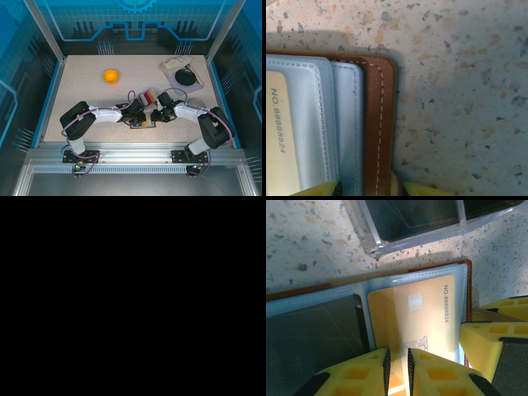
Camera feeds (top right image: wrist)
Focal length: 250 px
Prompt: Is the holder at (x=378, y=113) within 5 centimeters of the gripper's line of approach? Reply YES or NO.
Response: YES

